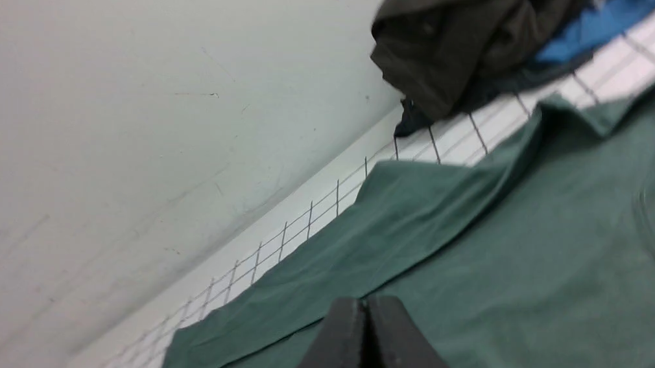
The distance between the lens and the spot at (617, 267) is 0.35 m.
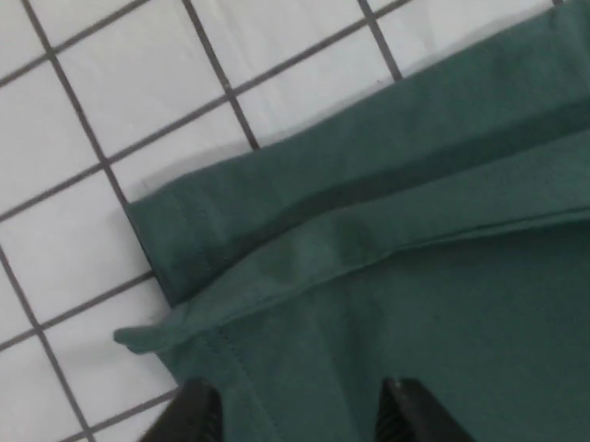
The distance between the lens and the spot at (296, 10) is 0.22 m.
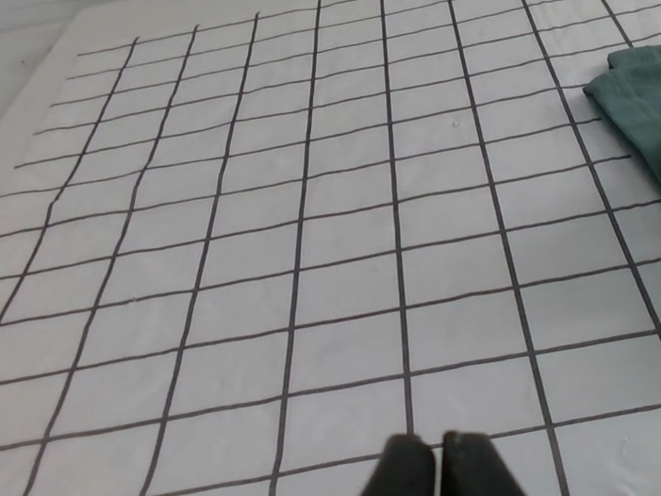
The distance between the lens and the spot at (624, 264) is 0.33 m.
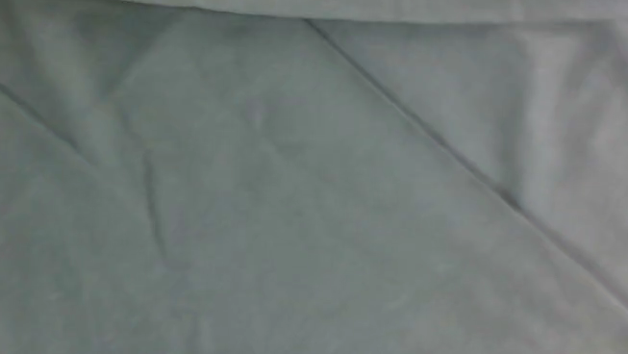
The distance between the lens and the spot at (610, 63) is 0.35 m.
